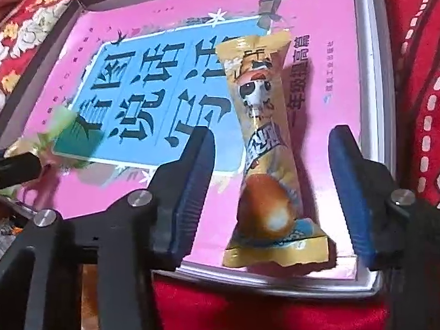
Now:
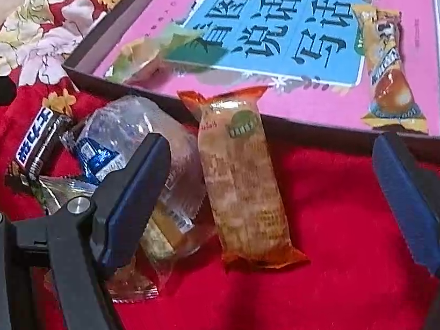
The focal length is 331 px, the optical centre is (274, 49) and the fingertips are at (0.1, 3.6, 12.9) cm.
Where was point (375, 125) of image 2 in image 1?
[238, 265]
